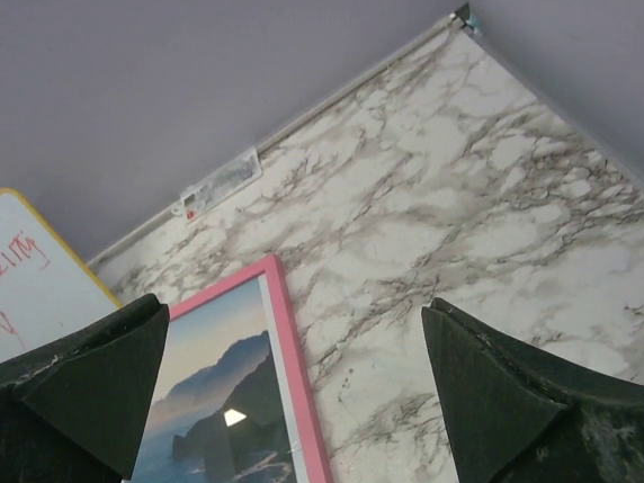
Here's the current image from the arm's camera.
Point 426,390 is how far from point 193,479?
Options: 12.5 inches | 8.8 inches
12.5 inches
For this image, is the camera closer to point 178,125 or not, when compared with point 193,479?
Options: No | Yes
No
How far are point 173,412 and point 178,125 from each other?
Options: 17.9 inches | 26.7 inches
17.9 inches
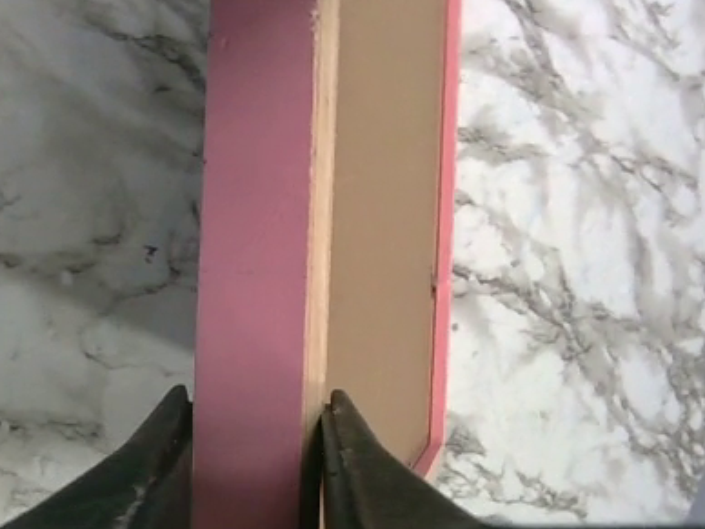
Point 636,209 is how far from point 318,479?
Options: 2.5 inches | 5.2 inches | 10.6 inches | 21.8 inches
21.8 inches
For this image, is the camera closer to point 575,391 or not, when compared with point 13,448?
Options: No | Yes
No
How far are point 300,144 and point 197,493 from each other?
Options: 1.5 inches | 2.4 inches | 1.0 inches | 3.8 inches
2.4 inches
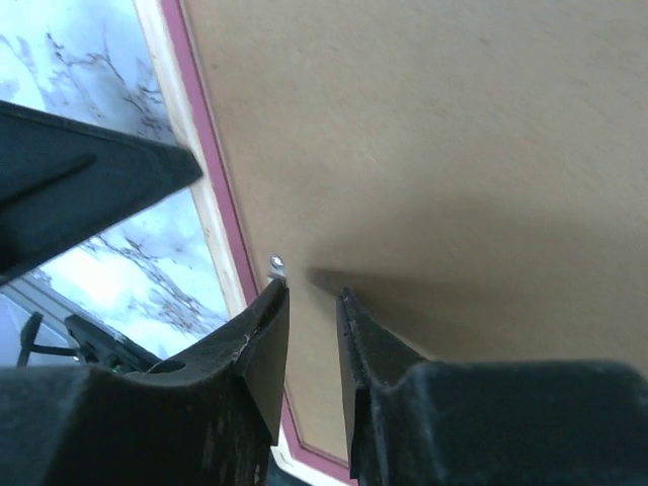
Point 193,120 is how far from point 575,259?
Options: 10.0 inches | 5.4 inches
5.4 inches
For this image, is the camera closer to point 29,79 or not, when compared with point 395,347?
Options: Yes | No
No
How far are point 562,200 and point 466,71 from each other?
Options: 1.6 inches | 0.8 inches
1.6 inches
